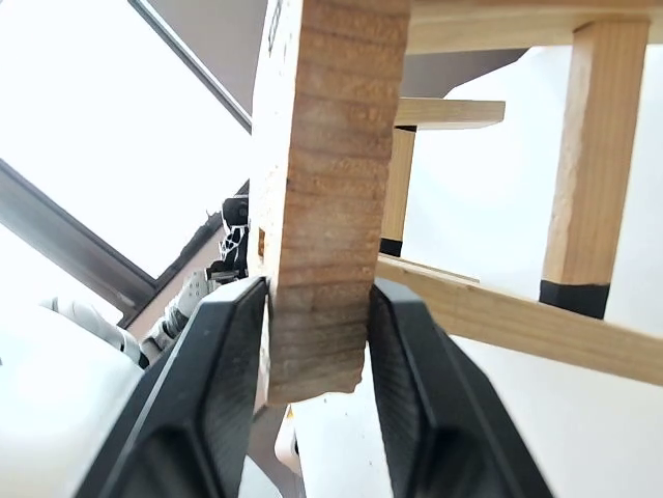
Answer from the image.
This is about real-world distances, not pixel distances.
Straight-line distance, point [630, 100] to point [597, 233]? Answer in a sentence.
Measured in 3D, the distance from point [630, 100] to point [597, 233] is 1.9 inches.
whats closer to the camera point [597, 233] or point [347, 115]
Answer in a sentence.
When point [597, 233] and point [347, 115] are compared by distance to the camera, the closer is point [347, 115].
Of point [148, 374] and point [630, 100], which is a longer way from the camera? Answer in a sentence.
In terms of distance to the camera, between point [148, 374] and point [630, 100] the larger belongs to point [630, 100].
